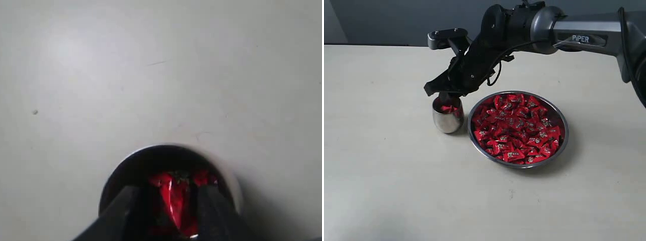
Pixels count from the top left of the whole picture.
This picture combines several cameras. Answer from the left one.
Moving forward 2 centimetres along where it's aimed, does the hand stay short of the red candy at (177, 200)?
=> Yes
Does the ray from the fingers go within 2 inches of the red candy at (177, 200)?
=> Yes
